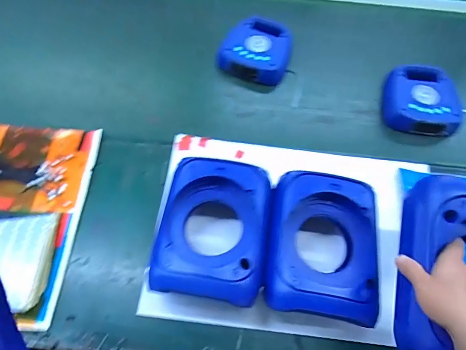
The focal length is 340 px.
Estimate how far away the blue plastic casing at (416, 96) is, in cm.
75.5
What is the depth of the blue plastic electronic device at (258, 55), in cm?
80.1
